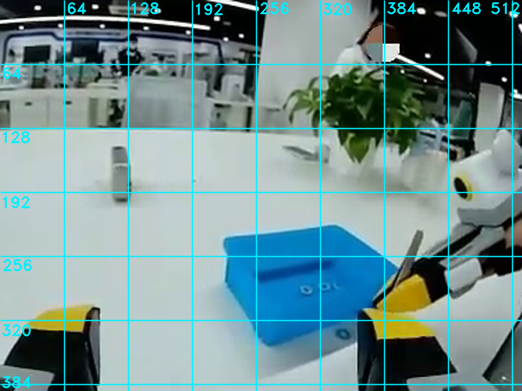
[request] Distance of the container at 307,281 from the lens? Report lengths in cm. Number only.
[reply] 35.0
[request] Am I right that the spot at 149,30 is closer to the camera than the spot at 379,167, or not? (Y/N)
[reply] N
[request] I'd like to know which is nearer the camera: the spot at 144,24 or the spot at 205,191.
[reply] spot at 205,191
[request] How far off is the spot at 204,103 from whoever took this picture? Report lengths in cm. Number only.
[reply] 167.9
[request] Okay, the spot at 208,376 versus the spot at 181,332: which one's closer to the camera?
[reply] spot at 208,376
